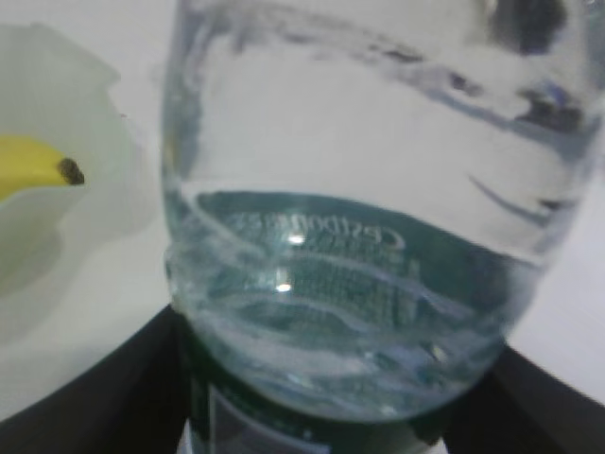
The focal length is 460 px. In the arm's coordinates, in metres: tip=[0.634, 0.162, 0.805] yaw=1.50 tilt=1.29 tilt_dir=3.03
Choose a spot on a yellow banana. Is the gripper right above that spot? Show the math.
Yellow banana: pixel (30, 163)
Going straight down, the gripper lands at: (290, 422)
Gap right in the picture ≈ -0.093 m
Gap up in the picture ≈ 0.053 m
Picture right, in the arm's axes = (cos(yaw), sin(yaw)) = (cos(1.50), sin(1.50)) = (0.071, 0.997)
Picture up, in the arm's axes = (-sin(yaw), cos(yaw)) = (-0.997, 0.071)
Move = gap right × picture right + gap up × picture up = -0.093 × (0.071, 0.997) + 0.053 × (-0.997, 0.071) = (-0.059, -0.089) m
Goal = tip + move = (0.634, 0.162) + (-0.059, -0.089) = (0.575, 0.073) m
Length of the move = √((-0.059)² + (-0.089)²) = 0.107 m
Lined up (within 0.02 m)? 0.107 ≥ 0.02, so no
